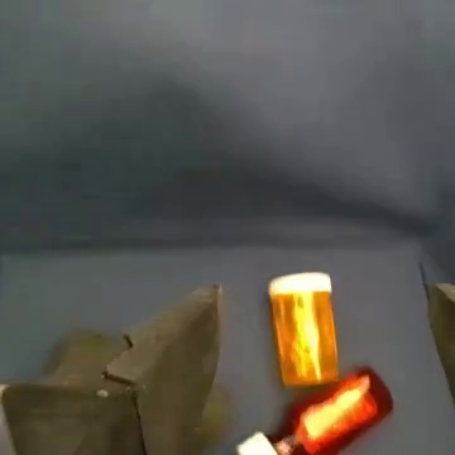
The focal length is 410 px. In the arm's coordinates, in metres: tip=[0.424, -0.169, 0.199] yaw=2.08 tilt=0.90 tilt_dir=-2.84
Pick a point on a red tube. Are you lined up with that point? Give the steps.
Red tube: at (336, 408)
Spot straight below the gripper: (226, 394)
Error right in the image ≈ 0.073 m
Error up in the image ≈ -0.007 m
Image right, in the arm's axes = (cos(yaw), sin(yaw)) = (cos(2.08), sin(2.08)) = (-0.487, 0.873)
Image up, in the arm's axes = (-sin(yaw), cos(yaw)) = (-0.873, -0.487)
Move = error right * image right + error up * image up = 0.073 * (-0.487, 0.873) + (-0.007) * (-0.873, -0.487) = (-0.029, 0.067) m
New position = tip + move = (0.424, -0.169) + (-0.029, 0.067) = (0.395, -0.102) m
Length of the move = sqrt((-0.029)^2 + 0.067^2) = 0.073 m
Lined up (within 0.02 m)? 0.073 >= 0.02, so no
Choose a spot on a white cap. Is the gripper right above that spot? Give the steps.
White cap: at (301, 283)
Spot straight below the gripper: (226, 394)
Error right in the image ≈ 0.047 m
Error up in the image ≈ 0.076 m
Image right, in the arm's axes = (cos(yaw), sin(yaw)) = (cos(2.08), sin(2.08)) = (-0.487, 0.873)
Image up, in the arm's axes = (-sin(yaw), cos(yaw)) = (-0.873, -0.487)
Move = error right * image right + error up * image up = 0.047 * (-0.487, 0.873) + 0.076 * (-0.873, -0.487) = (-0.089, 0.004) m
New position = tip + move = (0.424, -0.169) + (-0.089, 0.004) = (0.335, -0.165) m
Length of the move = sqrt((-0.089)^2 + 0.004^2) = 0.089 m
Lined up (within 0.02 m)? 0.089 >= 0.02, so no
